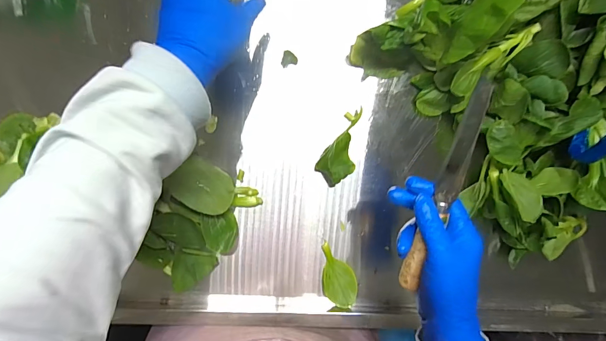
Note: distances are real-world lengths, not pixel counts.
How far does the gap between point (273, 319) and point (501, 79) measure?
1.248 ft

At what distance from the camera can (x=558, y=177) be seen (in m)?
0.40

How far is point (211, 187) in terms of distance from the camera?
0.40 meters

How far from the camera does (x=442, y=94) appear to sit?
15.92 inches

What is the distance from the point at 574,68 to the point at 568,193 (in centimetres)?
13.7

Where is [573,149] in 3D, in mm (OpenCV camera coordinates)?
(292, -23, 377)

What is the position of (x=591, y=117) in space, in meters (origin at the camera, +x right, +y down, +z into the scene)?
(0.290, -0.054, 0.351)

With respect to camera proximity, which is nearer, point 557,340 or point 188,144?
point 188,144

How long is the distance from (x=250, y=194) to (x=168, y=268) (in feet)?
0.44

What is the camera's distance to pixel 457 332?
292 millimetres

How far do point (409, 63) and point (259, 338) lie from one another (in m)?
0.36

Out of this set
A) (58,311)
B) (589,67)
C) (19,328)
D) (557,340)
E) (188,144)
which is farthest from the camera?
(557,340)

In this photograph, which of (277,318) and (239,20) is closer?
(239,20)

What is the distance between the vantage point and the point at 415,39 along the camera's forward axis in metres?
0.35

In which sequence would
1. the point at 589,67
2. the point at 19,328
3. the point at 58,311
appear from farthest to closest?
the point at 589,67 > the point at 58,311 > the point at 19,328

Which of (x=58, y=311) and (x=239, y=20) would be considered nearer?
(x=58, y=311)

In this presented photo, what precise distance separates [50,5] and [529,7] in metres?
0.52

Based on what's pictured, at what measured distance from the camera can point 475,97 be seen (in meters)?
0.29

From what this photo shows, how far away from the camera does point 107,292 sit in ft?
0.81

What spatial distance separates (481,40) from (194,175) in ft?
1.05

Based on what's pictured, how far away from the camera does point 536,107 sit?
0.37 m

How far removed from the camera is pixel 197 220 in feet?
1.34

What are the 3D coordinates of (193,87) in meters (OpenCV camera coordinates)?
(-0.083, -0.063, 0.267)
